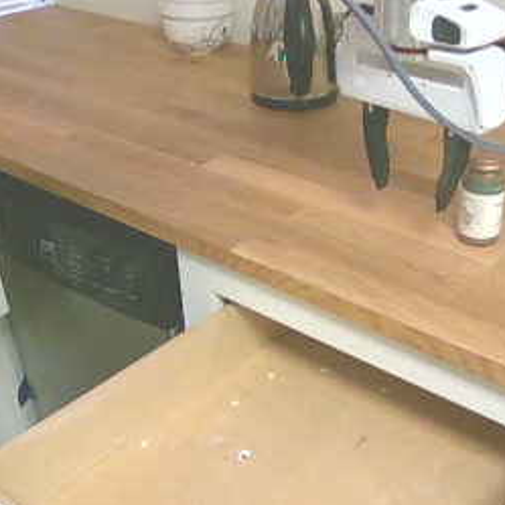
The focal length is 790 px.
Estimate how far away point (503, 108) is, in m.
0.73
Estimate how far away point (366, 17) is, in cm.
80.9
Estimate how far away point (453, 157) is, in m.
0.78
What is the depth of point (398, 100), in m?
0.80
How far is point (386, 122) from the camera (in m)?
0.84
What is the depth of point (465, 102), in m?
0.73
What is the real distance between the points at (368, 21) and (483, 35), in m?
0.15
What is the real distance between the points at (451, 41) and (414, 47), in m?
0.05
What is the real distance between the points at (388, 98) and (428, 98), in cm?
5.4
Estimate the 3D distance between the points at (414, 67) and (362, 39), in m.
0.07
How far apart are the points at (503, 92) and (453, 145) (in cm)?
7.3
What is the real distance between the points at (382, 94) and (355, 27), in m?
0.07
